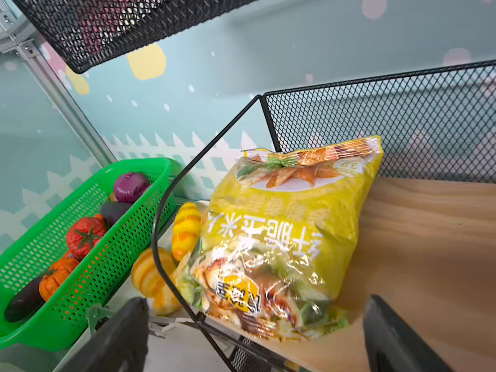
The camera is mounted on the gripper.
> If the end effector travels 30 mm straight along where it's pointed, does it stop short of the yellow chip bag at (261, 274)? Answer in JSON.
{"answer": true}
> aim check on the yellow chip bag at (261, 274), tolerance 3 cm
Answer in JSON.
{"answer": false}
